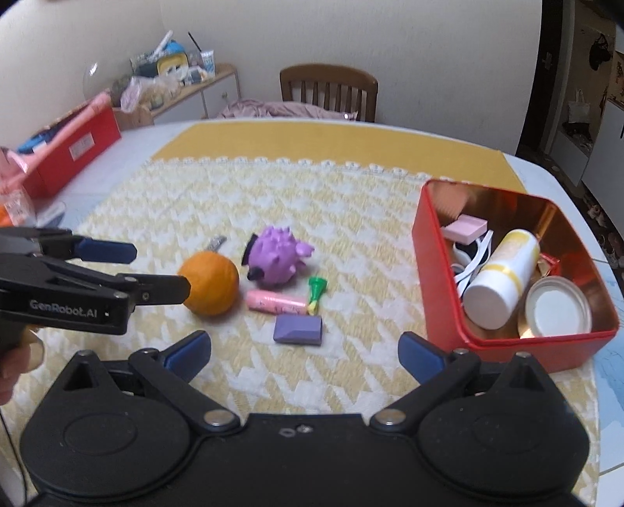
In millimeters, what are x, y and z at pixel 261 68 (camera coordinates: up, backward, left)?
(852, -1031, 192)

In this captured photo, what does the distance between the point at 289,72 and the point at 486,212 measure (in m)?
1.056

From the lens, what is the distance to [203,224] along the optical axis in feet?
1.097

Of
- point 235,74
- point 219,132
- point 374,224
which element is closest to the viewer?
point 374,224

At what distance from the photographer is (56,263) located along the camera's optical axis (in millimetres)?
110

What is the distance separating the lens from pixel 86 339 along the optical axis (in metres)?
0.229

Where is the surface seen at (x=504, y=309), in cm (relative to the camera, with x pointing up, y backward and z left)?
(-3.3, -18.3, -15.1)

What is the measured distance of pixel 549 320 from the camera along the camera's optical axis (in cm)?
18.2

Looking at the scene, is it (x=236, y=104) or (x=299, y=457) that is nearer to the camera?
(x=299, y=457)

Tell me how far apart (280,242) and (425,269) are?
0.131 metres

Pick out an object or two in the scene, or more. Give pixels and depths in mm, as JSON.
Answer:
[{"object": "pink tube", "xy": [275, 301], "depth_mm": 237}, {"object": "white bottle", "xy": [497, 287], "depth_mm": 186}, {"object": "purple spiky toy", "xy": [278, 254], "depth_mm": 237}, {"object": "red tin", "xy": [437, 273], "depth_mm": 211}, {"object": "purple block", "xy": [298, 330], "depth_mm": 217}, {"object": "red box", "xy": [70, 152], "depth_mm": 478}]

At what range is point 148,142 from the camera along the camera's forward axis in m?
0.561

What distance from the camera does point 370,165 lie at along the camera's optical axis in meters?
0.399

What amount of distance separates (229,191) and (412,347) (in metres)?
0.333

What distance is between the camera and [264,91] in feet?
3.650

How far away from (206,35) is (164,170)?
0.990 metres

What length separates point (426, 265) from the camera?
24.1cm

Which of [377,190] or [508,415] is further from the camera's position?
[377,190]
